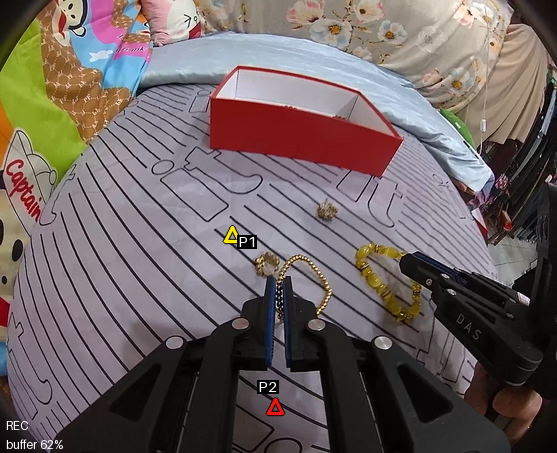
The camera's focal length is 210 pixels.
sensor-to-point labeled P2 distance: 0.103 m.
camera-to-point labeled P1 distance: 0.174 m.
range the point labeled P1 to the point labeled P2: 0.136 m.
